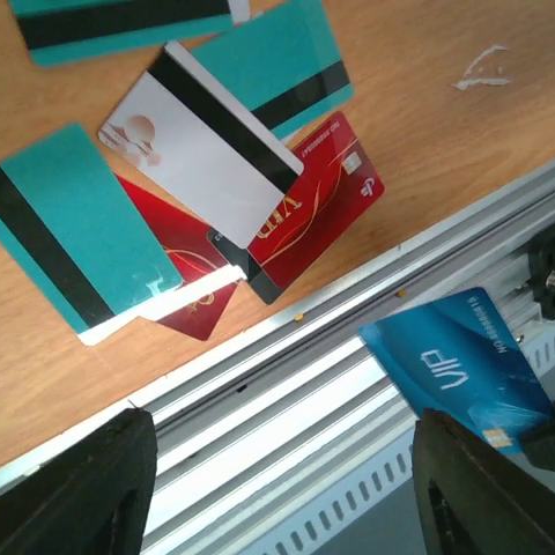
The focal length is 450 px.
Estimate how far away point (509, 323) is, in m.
0.332
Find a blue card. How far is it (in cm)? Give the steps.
Position in the image: (450, 353)
Edges: (412, 406), (517, 344)
Apparent size = sqrt((517 - 412)**2 + (406 - 344)**2) = 122 px
Physical size ~ 4.5 cm
Distance = focal length * physical size / apparent size = 450 * 4.5 / 122 = 16.6 cm
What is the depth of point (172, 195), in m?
0.208
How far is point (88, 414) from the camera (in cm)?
21.7
